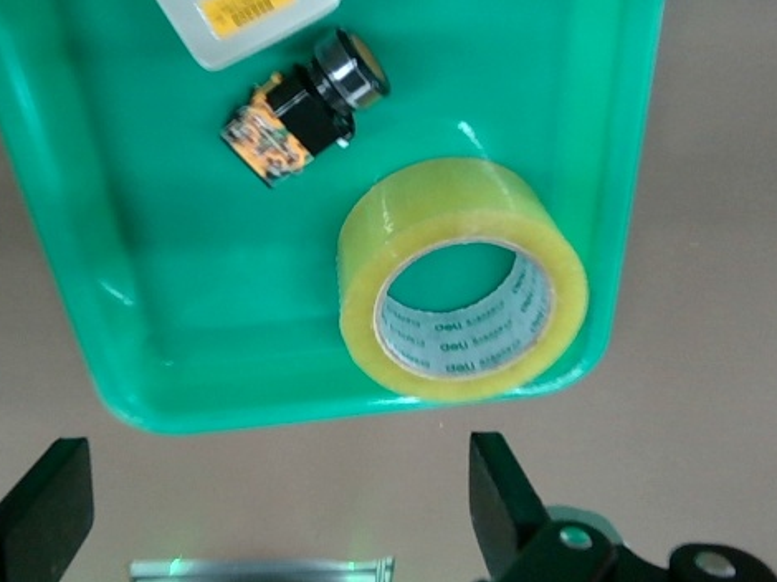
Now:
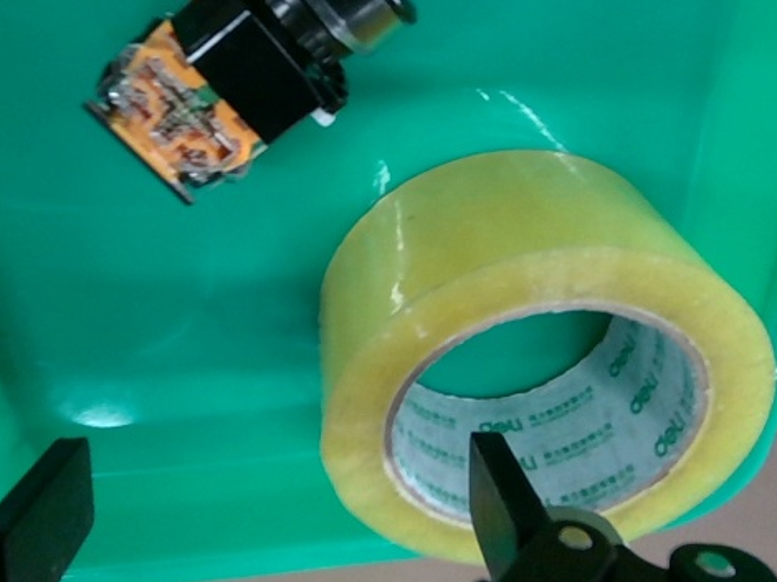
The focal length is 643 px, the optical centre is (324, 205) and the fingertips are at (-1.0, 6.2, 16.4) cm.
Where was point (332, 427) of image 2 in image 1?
[345, 311]
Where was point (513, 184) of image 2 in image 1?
[445, 176]
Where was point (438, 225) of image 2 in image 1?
[403, 198]
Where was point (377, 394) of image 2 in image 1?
[371, 290]
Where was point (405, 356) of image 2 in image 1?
[386, 267]
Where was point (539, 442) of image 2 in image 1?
[471, 334]
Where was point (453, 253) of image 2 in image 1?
[410, 213]
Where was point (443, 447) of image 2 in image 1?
[412, 336]
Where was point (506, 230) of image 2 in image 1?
[438, 200]
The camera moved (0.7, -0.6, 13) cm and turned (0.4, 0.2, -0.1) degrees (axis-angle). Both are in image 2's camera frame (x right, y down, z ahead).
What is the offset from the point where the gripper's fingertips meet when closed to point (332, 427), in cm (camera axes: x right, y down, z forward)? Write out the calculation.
Match in image 1: (345, 311)
Lens distortion: small
Without the rotation = (345, 311) rotated by (-0.4, -0.2, 0.1) degrees = (343, 316)
Parallax in y = 316 − 427 = -111 px
Pixels from centre = 316 − 205 = 111 px
Depth = (focal length × move down − pixels from centre × move ahead) ÷ parallax = (643 × (-0.6) − 111 × 13) ÷ (-111) = (-385.8 − 1443) ÷ (-111) = -1828.8 ÷ (-111) = 16.5 cm
Right of the camera = (x − centre x) × depth ÷ focal length = (332 − 324) × 16.5 ÷ 643 = 0.2 cm
Down from the camera = (y − centre y) × depth ÷ focal length = (427 − 205) × 16.5 ÷ 643 = 5.7 cm
Offset = (right, down, depth) − fingertips = (0.2, 5.7, 16.5) − (-1.0, 6.2, 16.4) = (1.2, -0.5, 0.1) cm
Would the fingertips close on that exact spot? yes
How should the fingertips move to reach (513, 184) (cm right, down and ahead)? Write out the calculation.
Match in image 1: (445, 176)
Lens distortion: small
Without the rotation = (445, 176) rotated by (-0.4, -0.2, 0.1) degrees = (443, 181)
Parallax in x = 443 − 513 = -70 px
Pixels from centre = 443 − 324 = 119 px
Depth = (focal length × move right − pixels from centre × move ahead) ÷ parallax = (643 × 0.7 − 119 × 13) ÷ (-70) = (450.1 − 1547) ÷ (-70) = -1096.9 ÷ (-70) = 15.7 cm
Right of the camera = (x − centre x) × depth ÷ focal length = (513 − 324) × 15.7 ÷ 643 = 4.6 cm
Down from the camera = (y − centre y) × depth ÷ focal length = (184 − 205) × 15.7 ÷ 643 = -0.5 cm
Offset = (right, down, depth) − fingertips = (4.6, -0.5, 15.7) − (-1.0, 6.2, 16.4) = (5.6, -6.7, -0.7) cm
Would the fingertips close on that exact spot? no
